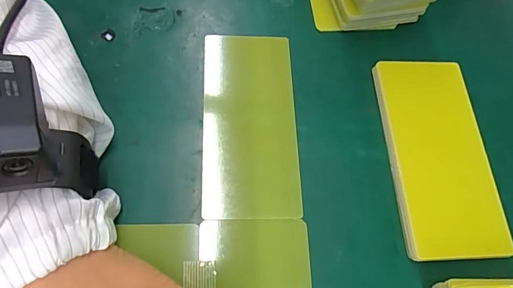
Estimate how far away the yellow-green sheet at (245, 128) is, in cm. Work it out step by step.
Edges: (252, 37), (251, 219)
Physical span: about 13.1 cm
Apparent span = sqrt((252 - 251)^2 + (219 - 37)^2) = 182 px
Focal length: about 380 px
Depth = focal length * physical span / apparent span = 380 * 13.1 / 182 = 27.4 cm
